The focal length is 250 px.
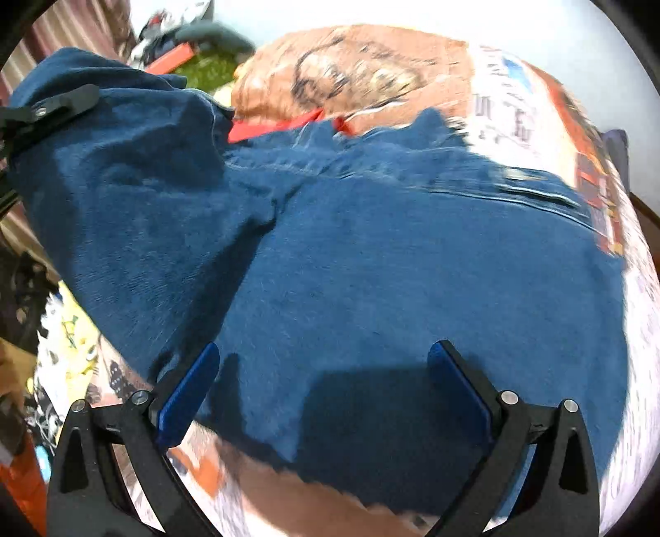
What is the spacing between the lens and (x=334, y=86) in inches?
13.20

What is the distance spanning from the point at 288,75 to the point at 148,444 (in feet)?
1.537

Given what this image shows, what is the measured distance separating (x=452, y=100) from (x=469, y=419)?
0.358 metres

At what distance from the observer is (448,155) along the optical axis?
0.163 metres

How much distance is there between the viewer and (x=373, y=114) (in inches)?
12.61

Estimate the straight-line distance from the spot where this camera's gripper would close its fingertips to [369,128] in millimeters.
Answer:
315

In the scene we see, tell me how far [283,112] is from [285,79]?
64 millimetres

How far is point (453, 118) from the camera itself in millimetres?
235

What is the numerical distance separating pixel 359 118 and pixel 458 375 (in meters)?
0.367

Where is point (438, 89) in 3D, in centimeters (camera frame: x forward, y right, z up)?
(27.8, 17.5, 27.5)

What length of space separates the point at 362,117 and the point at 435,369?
0.359m

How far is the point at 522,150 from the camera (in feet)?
0.641

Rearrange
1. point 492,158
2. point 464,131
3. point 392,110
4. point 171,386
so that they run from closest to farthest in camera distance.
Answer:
point 171,386 < point 492,158 < point 464,131 < point 392,110

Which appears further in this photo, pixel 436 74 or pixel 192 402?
pixel 436 74

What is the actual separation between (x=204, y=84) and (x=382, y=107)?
1.221 m

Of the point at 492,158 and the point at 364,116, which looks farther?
the point at 364,116

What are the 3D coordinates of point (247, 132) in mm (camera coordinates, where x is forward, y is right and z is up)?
(314, -107, 202)

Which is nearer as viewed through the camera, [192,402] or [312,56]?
[192,402]

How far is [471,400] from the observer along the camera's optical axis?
67 mm

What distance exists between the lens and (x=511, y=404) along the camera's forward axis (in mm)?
56

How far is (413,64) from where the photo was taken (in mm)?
320

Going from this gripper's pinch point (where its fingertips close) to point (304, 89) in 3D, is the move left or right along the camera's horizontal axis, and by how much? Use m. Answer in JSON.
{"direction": "left", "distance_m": 0.031}

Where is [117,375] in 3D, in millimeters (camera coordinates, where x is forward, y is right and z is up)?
(207, -240, -120)

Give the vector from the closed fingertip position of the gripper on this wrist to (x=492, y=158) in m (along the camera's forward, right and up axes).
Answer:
(0.052, 0.158, 0.144)

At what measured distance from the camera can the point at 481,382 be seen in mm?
70

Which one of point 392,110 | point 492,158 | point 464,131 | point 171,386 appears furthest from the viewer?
point 392,110

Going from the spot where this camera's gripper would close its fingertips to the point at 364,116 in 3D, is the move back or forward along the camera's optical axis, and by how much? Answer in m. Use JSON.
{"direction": "forward", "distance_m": 0.198}
